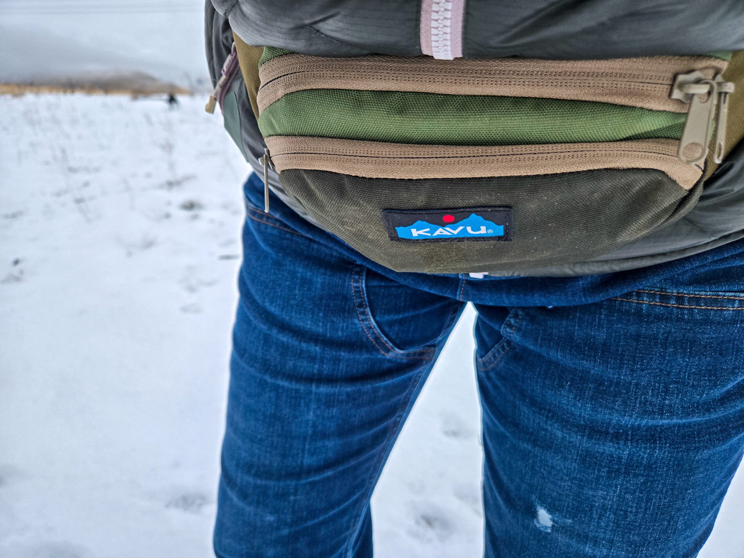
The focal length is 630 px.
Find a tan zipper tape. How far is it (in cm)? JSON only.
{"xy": [489, 76], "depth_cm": 29.3}
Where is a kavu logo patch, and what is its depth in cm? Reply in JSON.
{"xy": [448, 224], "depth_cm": 34.1}
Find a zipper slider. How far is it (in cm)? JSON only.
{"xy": [702, 114], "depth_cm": 28.5}
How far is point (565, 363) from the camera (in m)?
0.391
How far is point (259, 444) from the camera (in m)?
0.474
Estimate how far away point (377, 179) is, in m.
0.336
